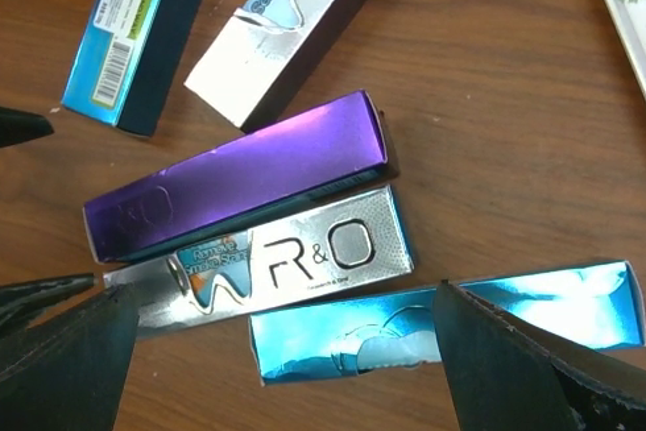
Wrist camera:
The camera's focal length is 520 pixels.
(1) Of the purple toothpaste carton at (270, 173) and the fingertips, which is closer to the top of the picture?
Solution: The purple toothpaste carton at (270, 173) is closer to the top edge than the fingertips.
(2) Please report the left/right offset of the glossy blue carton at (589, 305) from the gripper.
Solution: Approximately 13.7 cm to the right.
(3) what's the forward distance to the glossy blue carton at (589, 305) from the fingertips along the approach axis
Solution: Looks like 4.1 cm.
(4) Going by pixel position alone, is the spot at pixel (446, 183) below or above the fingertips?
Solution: In the 2D image, the spot at pixel (446, 183) is above the fingertips.
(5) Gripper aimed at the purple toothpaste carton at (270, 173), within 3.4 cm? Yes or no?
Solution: No
